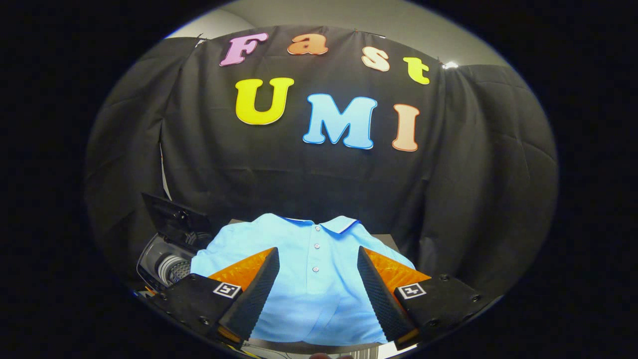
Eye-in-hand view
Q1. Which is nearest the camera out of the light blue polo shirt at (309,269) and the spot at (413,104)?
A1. light blue polo shirt at (309,269)

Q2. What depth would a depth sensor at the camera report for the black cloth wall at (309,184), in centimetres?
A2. 87.8

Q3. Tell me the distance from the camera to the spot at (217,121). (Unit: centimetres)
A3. 68.7

